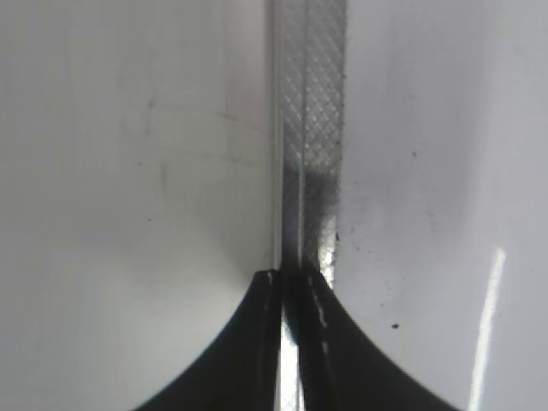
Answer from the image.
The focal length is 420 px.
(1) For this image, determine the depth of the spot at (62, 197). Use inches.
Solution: 4.3
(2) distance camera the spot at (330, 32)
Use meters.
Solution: 0.105
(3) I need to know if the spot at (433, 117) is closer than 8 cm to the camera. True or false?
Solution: false
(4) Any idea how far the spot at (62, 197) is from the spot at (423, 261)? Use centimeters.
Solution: 10.0
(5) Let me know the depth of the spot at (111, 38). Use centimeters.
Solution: 10.0
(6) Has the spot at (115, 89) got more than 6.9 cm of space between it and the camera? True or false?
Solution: true
